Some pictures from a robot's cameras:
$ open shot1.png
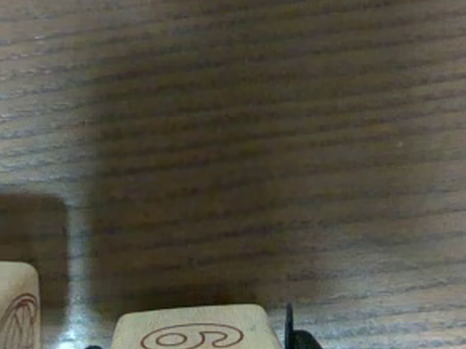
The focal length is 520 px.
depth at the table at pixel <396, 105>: 109 millimeters
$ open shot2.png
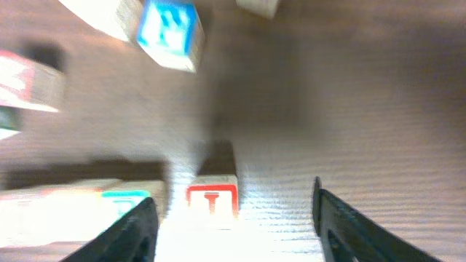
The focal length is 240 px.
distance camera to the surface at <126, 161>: 169 millimeters
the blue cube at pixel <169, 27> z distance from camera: 140 millimeters
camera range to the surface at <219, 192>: 138 millimeters
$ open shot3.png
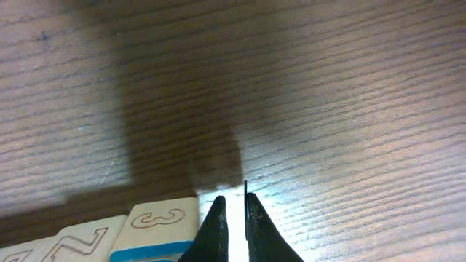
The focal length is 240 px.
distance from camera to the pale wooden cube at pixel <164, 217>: 91 millimeters
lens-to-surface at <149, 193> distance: 105 millimeters
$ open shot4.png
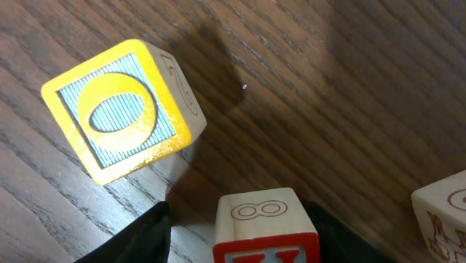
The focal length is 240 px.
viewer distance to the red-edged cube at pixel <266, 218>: 74 millimeters
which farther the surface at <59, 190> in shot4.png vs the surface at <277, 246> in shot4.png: the surface at <59, 190> in shot4.png
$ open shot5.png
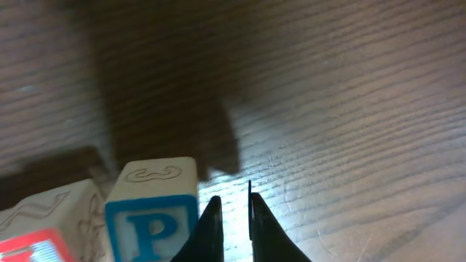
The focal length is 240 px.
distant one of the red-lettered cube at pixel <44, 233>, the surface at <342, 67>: the surface at <342, 67>
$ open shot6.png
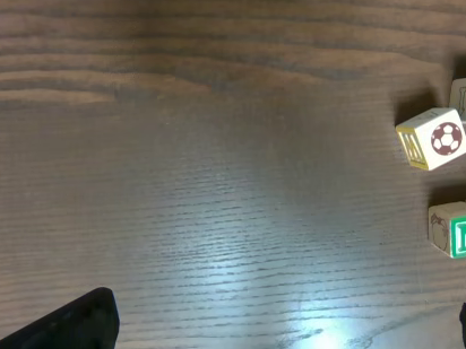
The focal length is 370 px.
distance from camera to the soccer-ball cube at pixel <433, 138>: 215 millimeters
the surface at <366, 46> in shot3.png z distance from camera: 102 millimeters
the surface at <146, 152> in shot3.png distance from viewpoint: 101 millimeters
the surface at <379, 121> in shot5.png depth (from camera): 113 millimeters
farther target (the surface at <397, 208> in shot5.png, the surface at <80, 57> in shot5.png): the surface at <397, 208> in shot5.png
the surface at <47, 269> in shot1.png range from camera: 109 millimeters
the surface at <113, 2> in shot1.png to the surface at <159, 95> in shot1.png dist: 21 millimeters
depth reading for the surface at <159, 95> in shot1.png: 106 millimeters
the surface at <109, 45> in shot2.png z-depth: 173 millimeters
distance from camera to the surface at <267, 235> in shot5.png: 68 millimeters
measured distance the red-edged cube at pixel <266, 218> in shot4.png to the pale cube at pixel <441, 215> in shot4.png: 62 millimeters
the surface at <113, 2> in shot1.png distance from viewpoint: 104 millimeters
